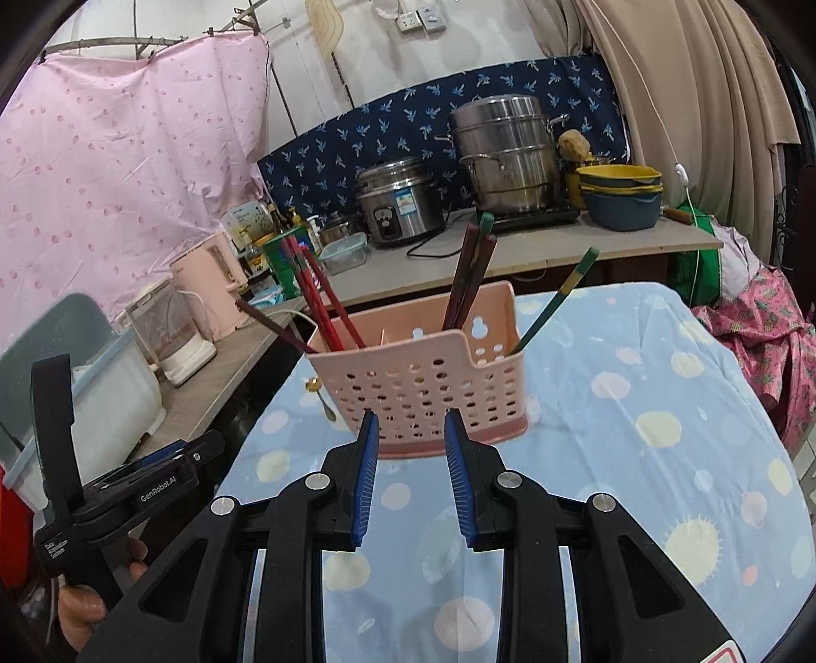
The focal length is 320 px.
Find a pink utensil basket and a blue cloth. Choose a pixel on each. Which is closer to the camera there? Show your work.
Pink utensil basket: at (412, 374), depth ≈ 25.9 cm
Blue cloth: at (310, 173), depth ≈ 111.1 cm
Depths: 25.9 < 111.1
Closer: pink utensil basket
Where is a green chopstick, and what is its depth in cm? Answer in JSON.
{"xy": [587, 261], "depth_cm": 17.4}
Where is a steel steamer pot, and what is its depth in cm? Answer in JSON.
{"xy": [503, 136], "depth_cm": 63.0}
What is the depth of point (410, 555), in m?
0.229
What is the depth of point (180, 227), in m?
0.745
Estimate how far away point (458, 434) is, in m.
0.102
